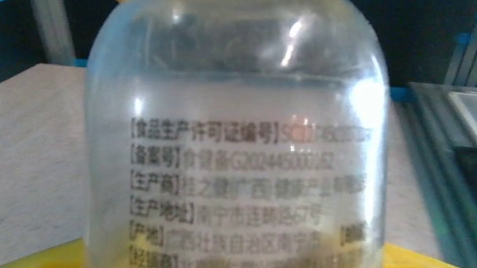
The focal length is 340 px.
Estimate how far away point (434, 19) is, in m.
0.56
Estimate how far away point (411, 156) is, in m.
0.43
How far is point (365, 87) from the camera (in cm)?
5.6
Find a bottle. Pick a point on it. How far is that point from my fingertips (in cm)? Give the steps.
Where the fingertips would meet: at (230, 248), depth ≈ 9.3 cm
Bottle: at (238, 85), depth ≈ 5.0 cm
Ahead = object depth − fingertip depth = 5.0 − 9.3 = -4.3 cm
Right of the fingertips ≈ 0.1 cm
Down from the fingertips ≈ -4.0 cm
Distance = √(ahead² + right² + down²) = √((-4.3)² + 0.1² + (-4.0)²) = 5.9 cm
